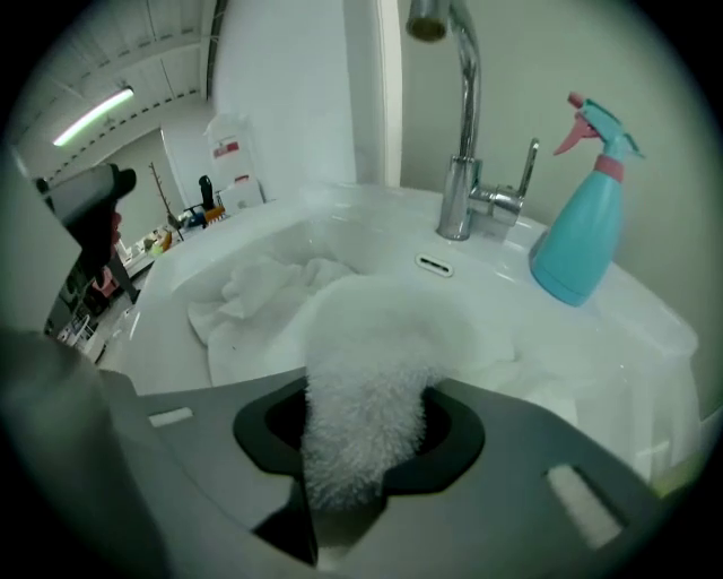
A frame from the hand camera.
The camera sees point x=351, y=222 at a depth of 0.32 metres.
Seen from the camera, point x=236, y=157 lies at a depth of 0.84 metres.
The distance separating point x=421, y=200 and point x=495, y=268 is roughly 0.18 metres.
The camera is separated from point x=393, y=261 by 0.26 metres.
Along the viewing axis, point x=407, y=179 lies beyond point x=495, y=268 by 0.25 metres.
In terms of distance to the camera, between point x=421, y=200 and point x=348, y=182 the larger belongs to point x=348, y=182.
